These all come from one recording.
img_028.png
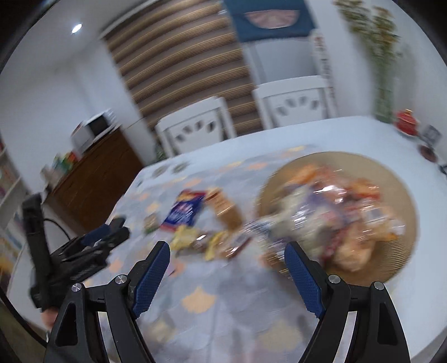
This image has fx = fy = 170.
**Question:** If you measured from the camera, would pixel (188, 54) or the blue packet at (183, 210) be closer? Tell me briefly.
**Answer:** The blue packet at (183, 210).

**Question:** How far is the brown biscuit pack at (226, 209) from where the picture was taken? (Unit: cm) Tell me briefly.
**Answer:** Its depth is about 28.6cm.

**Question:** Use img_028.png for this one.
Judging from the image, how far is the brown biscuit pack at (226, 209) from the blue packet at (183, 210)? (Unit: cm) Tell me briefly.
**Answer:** Around 12.1cm.

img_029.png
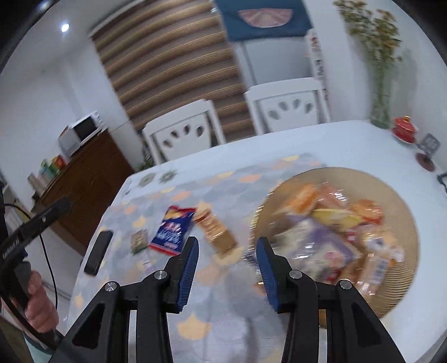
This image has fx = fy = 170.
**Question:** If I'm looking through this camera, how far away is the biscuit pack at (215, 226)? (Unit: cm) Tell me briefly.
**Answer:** It's about 27.1cm away.

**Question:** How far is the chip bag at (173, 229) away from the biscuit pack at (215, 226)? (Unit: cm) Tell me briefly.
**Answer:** approx 10.9cm

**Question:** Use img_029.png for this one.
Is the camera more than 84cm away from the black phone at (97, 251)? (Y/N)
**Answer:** N

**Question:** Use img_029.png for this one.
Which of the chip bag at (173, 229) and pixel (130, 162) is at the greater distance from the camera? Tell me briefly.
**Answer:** Pixel (130, 162) is the farther one.

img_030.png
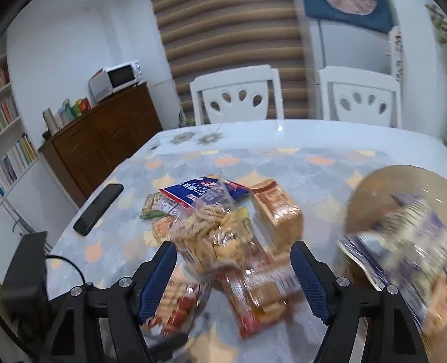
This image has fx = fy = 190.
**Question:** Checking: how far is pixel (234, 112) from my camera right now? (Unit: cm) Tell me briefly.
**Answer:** Somewhere near 67.8cm.

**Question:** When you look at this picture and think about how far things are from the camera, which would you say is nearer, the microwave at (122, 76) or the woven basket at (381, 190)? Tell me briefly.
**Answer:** The woven basket is closer.

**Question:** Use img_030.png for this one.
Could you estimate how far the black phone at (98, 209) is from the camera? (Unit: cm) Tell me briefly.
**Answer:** That's 34.6cm.

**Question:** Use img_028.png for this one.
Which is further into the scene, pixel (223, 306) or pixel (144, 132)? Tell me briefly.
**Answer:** That would be pixel (144, 132).

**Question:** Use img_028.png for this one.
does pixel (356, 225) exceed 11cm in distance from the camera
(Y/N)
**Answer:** Y

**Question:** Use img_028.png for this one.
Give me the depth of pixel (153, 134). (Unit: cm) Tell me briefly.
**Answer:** Estimated at 170.8cm.

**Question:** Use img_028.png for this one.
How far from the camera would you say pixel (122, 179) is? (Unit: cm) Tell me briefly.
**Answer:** It's about 142.0cm away.

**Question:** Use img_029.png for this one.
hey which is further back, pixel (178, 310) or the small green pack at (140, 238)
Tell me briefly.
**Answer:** The small green pack at (140, 238), I'd say.

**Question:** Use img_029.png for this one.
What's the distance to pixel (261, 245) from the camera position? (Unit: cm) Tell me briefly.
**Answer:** Roughly 10.5cm.

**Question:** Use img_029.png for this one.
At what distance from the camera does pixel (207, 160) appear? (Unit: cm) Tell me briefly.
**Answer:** The camera is 53.6cm from pixel (207, 160).

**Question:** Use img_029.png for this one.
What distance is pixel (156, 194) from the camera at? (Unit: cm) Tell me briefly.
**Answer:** 48.6cm from the camera.

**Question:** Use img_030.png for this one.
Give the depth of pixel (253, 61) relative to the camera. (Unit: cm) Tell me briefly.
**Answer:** 126.7cm from the camera.

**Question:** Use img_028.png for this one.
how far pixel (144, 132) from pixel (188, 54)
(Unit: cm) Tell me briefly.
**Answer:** Straight line: 97.5cm.

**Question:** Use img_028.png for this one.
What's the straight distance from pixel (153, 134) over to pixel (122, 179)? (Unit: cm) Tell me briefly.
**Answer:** Estimated: 63.1cm.

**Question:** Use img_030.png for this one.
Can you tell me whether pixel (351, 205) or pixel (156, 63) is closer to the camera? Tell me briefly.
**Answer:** Pixel (351, 205) sits closer.

